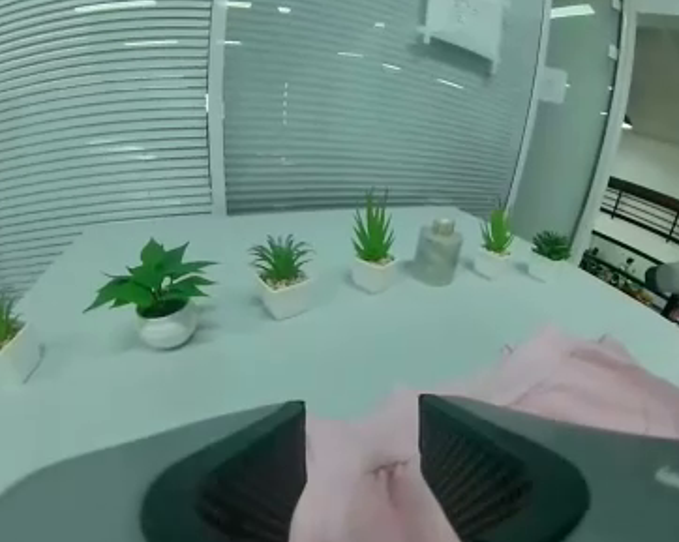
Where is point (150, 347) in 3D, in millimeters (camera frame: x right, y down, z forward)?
(-194, 79, 259)

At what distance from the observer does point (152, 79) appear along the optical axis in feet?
1.588

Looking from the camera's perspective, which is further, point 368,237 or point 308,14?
point 308,14

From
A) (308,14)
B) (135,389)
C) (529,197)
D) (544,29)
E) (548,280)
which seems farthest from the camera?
(529,197)

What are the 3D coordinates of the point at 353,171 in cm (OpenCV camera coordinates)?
(3.9, -28.3, 77.4)

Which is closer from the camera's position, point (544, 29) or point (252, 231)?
point (252, 231)

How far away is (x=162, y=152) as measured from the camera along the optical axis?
56.7 centimetres

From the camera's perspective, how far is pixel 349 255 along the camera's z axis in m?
0.485

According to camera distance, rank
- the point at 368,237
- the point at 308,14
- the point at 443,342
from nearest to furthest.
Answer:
the point at 443,342
the point at 368,237
the point at 308,14

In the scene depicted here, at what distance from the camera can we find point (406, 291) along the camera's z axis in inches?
15.53

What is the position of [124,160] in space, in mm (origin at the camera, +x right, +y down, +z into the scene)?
(-493, -249, 540)

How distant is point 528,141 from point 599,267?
1.436 meters

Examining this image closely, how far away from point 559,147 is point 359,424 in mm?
1818

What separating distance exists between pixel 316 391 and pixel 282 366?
1.72 inches

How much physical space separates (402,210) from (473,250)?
275 millimetres

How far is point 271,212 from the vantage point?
743mm

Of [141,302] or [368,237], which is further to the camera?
[368,237]

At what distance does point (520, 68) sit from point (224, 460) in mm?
1286

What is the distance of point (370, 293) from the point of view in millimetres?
382

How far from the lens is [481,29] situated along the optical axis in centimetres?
66.3

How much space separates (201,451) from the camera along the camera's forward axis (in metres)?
0.057

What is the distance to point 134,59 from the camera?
44.6 centimetres

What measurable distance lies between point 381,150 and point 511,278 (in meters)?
0.521
